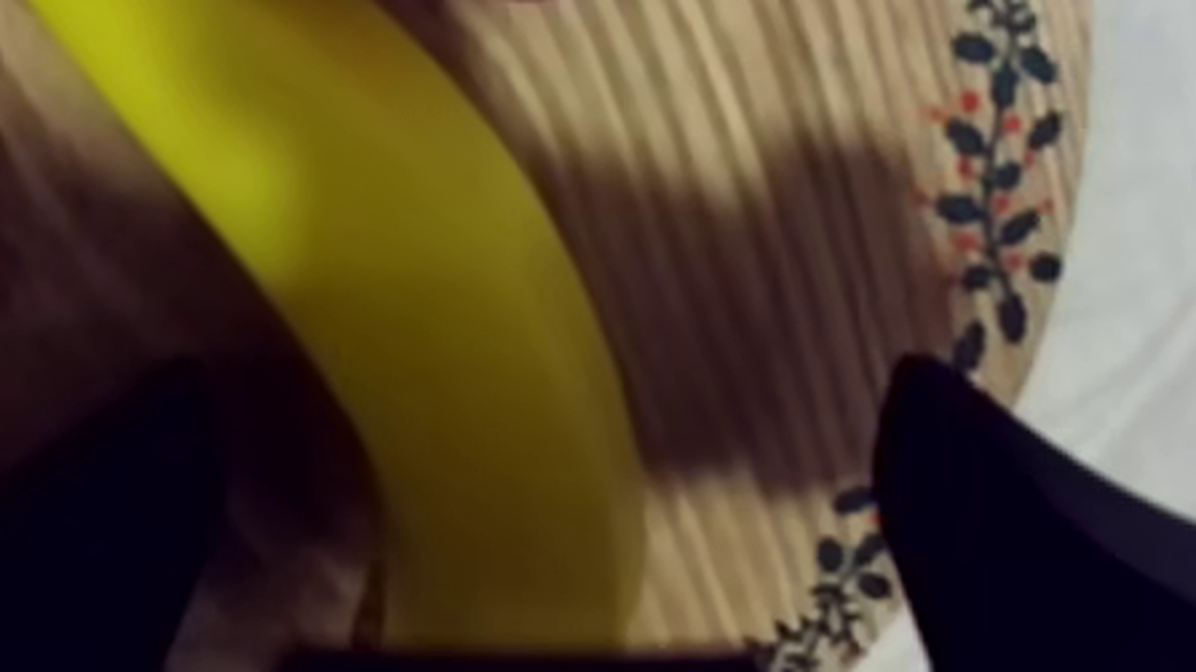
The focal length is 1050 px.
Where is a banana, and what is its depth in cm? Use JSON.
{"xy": [383, 236], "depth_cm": 9.8}
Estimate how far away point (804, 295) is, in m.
0.146
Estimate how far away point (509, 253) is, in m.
0.103
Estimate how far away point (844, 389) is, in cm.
15.1
